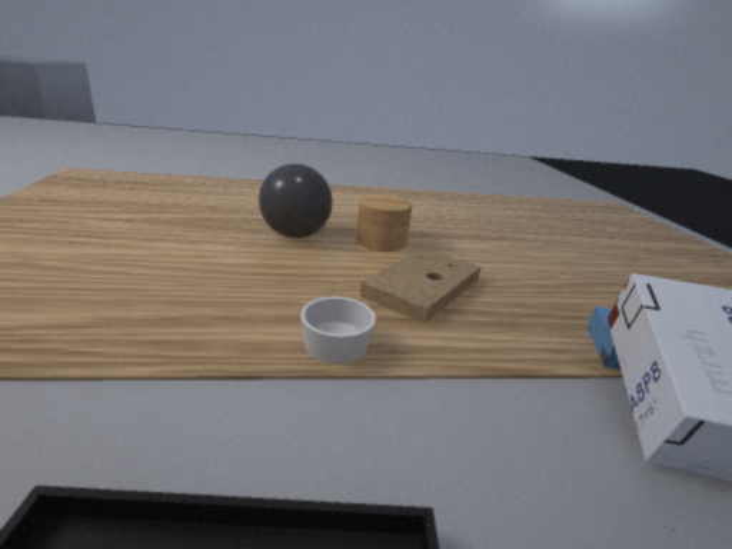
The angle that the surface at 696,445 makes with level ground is 76 deg.
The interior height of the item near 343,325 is 0.013 m.
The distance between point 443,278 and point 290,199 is 0.121 m.
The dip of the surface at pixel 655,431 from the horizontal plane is 90 deg.
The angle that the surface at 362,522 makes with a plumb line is 0 deg.
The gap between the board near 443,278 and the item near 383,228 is 0.022 m.
